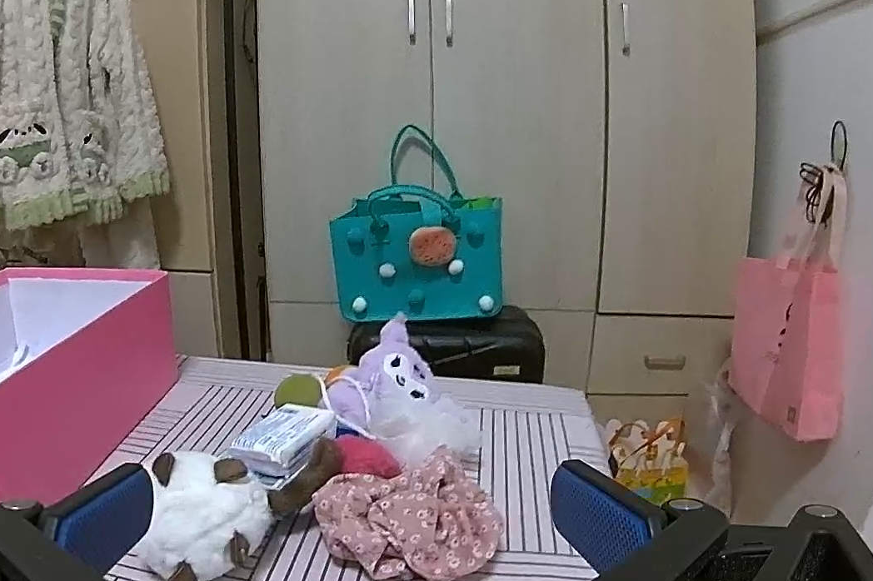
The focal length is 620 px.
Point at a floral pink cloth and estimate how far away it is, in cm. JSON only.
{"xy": [430, 523], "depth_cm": 31.8}
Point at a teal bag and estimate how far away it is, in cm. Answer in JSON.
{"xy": [421, 253], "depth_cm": 101.3}
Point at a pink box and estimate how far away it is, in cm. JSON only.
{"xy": [17, 377], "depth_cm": 35.0}
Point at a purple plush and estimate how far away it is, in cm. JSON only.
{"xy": [392, 362], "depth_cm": 50.0}
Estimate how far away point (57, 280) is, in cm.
57.0
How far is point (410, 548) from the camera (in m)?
0.312
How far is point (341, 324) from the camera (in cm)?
128.3
